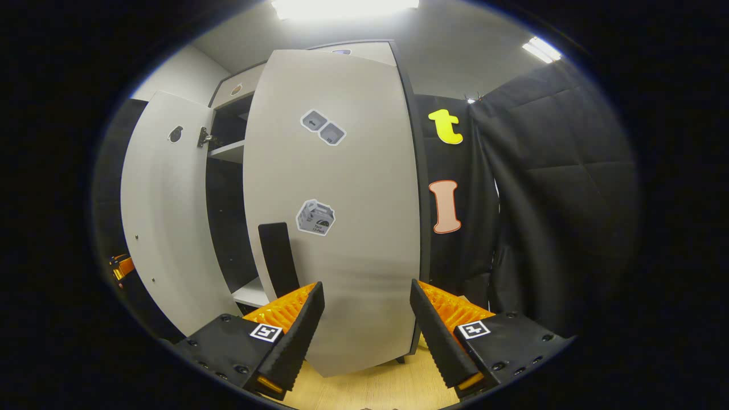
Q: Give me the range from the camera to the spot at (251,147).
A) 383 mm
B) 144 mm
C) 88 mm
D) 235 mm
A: D
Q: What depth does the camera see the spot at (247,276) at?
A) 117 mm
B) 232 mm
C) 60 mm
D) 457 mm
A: D
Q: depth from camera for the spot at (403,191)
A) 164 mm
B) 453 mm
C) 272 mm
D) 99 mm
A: C
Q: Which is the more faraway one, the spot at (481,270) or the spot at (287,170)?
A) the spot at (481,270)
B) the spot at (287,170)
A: A
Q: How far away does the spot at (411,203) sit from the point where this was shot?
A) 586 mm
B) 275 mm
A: B
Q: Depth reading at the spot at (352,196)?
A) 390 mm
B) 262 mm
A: B
